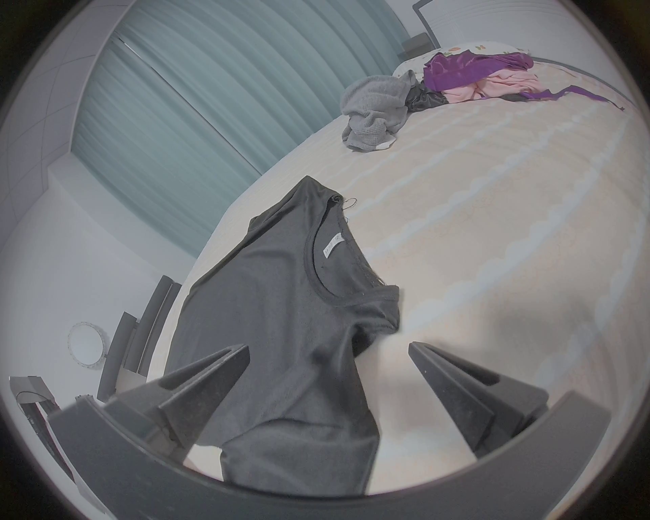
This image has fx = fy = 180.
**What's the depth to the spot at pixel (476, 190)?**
It's about 130 millimeters away.

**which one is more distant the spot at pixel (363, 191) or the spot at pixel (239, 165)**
The spot at pixel (239, 165) is deeper.

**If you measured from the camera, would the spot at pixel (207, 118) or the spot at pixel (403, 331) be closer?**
Looks like the spot at pixel (403, 331).

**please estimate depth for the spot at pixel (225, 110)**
It's roughly 1007 millimeters from the lens.

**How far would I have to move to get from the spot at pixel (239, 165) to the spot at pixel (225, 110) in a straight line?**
Looks like 488 millimeters.

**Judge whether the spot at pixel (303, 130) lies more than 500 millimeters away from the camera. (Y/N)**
Y.

